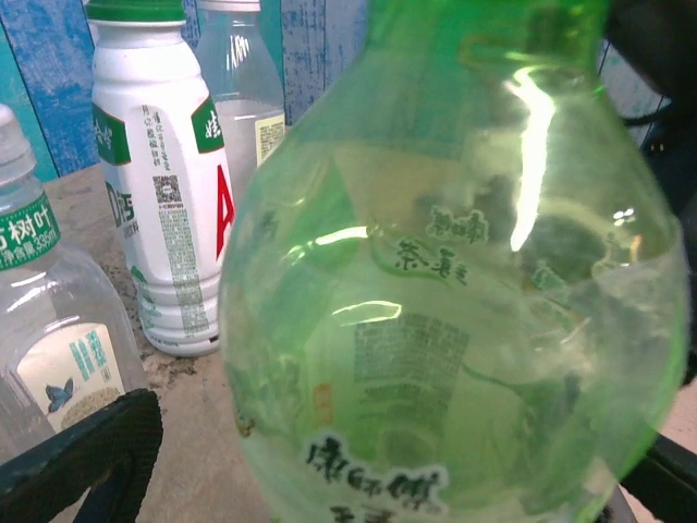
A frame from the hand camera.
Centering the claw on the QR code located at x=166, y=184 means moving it 3.6 inches to the left and 0.5 inches up.
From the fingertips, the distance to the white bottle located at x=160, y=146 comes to 6.3 inches.
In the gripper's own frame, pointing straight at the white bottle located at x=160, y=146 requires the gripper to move up.
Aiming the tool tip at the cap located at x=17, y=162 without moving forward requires 4.3 inches to the left and 1.6 inches up.
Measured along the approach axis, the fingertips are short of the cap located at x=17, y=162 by 2.6 inches.
